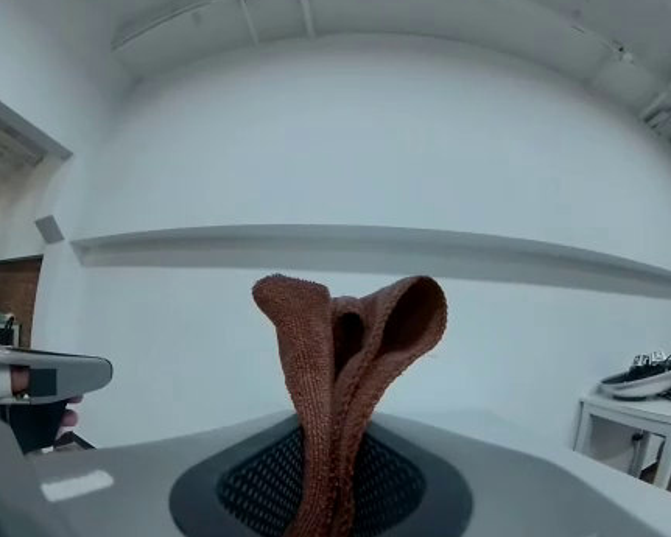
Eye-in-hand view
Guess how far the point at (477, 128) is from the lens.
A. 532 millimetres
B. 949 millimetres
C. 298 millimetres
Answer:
B
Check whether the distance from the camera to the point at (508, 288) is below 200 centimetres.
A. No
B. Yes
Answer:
B
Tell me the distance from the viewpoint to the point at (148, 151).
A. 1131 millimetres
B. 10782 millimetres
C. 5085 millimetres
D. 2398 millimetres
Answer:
A
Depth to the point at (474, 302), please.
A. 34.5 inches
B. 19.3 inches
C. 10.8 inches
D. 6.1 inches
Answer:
A
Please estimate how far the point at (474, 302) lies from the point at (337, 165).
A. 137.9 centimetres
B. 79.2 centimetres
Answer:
B
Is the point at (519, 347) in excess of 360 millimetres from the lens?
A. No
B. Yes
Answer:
B
